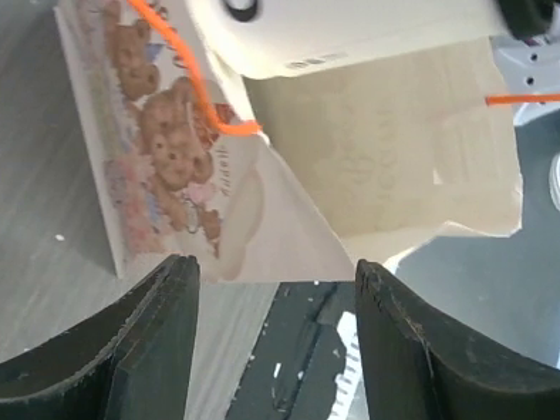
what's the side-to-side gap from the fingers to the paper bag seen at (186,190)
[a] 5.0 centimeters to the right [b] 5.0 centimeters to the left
b
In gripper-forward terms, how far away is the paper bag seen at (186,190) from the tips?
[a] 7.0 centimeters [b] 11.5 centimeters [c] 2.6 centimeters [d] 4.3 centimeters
b
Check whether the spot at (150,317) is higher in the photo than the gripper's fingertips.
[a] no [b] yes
a
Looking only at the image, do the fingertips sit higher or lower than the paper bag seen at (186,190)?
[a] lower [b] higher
a
